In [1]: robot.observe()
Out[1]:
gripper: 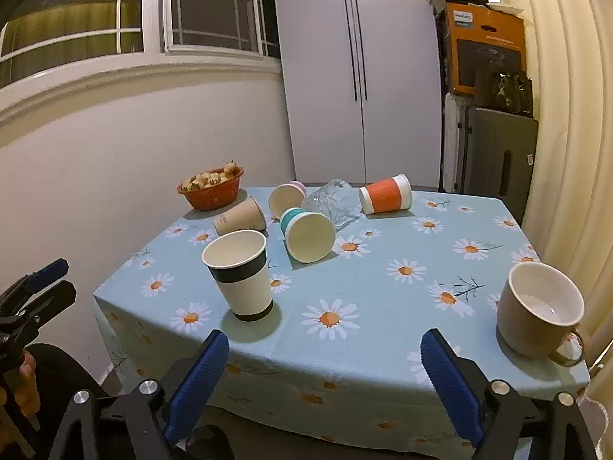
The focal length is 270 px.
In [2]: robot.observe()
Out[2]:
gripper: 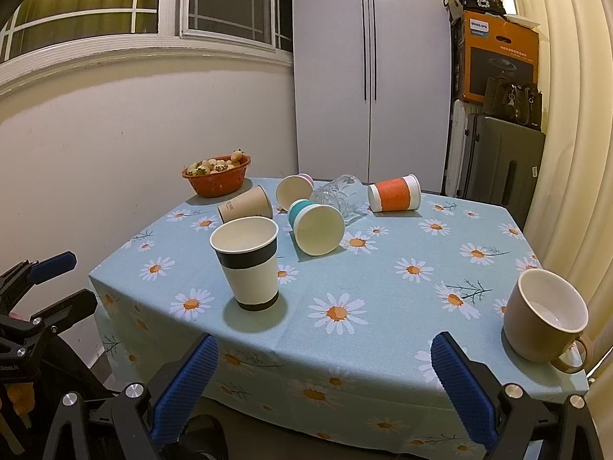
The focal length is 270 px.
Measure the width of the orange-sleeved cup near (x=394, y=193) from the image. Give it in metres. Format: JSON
{"value_m": 0.062}
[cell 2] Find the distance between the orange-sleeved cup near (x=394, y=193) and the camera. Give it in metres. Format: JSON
{"value_m": 0.470}
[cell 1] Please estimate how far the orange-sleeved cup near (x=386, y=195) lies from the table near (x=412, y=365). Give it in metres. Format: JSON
{"value_m": 0.330}
